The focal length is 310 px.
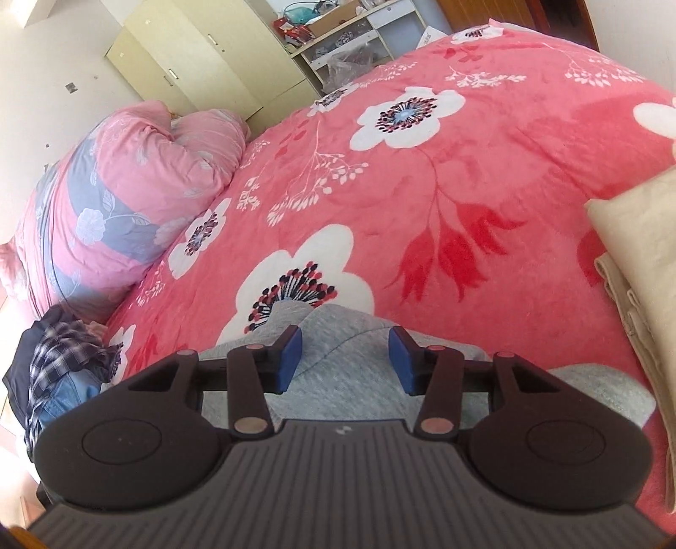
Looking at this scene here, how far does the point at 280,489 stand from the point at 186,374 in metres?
0.046

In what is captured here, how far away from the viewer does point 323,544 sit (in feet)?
0.111

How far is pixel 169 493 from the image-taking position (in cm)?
3.9

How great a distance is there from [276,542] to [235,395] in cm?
4.2

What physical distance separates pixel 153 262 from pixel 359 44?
164.1 cm

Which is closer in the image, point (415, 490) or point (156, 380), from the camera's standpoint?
point (415, 490)

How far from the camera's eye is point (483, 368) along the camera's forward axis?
8.7 centimetres

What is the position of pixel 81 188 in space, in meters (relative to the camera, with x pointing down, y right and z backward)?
(-0.249, -0.761, -0.646)

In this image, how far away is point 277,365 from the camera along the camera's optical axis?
0.095 meters

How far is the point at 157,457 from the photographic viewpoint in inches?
1.82

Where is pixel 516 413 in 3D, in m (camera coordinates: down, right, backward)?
(0.032, 0.040, -0.060)

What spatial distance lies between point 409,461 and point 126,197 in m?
0.921

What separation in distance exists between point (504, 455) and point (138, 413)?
0.263 feet

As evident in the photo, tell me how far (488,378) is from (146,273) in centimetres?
91.9

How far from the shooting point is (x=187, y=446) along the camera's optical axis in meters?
0.051

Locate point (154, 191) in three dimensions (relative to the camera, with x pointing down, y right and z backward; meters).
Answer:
(-0.233, -0.528, -0.740)

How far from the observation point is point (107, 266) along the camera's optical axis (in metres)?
0.682

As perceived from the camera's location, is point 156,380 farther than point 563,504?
Yes

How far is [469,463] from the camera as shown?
0.050 metres

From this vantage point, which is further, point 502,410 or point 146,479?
point 502,410

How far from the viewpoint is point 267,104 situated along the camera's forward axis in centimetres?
174.8
